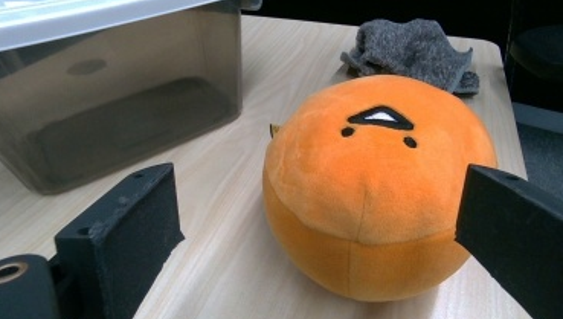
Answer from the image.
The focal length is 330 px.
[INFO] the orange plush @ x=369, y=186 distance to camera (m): 0.13
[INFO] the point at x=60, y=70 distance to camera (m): 0.22
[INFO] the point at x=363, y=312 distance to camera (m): 0.19
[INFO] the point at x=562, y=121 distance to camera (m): 1.29
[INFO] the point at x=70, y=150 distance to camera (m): 0.25
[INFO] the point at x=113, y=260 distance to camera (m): 0.07
